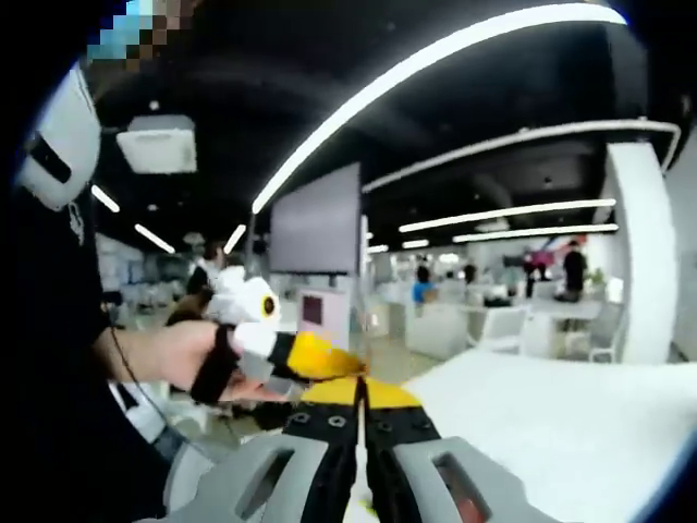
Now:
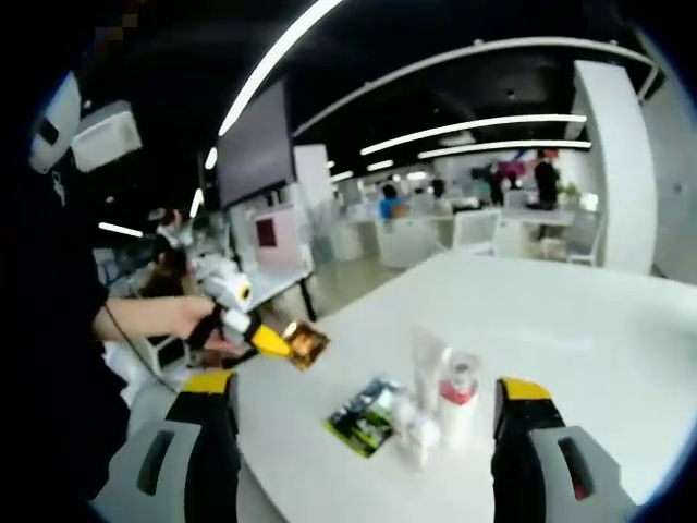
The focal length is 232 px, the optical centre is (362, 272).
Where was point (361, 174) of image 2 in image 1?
[395, 250]
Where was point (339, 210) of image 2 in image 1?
[371, 284]
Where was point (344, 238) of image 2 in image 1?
[373, 314]
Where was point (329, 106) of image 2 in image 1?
[377, 180]
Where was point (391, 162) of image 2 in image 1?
[426, 242]
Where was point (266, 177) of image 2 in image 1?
[324, 260]
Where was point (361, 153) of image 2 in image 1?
[399, 229]
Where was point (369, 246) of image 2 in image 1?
[397, 327]
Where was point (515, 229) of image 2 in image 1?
[542, 323]
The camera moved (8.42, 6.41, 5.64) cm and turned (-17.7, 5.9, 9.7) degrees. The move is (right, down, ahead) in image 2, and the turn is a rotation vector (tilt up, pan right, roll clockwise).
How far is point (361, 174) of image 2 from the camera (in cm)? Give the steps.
Same point in image 1: (395, 250)
Lens distortion: small
Corrected for the turn = (395, 250) rotated by (17.7, -5.9, -9.7) degrees = (362, 170)
Shift in y = 170 - 174 = -4 px, too small to triangulate
Depth by eye ~ 528.1 cm
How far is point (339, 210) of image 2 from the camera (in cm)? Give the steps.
Same point in image 1: (371, 284)
Lens distortion: small
Corrected for the turn = (371, 284) rotated by (17.7, -5.9, -9.7) degrees = (343, 212)
Shift in x = 343 - 339 = 4 px, too small to triangulate
Depth by eye ~ 406.4 cm
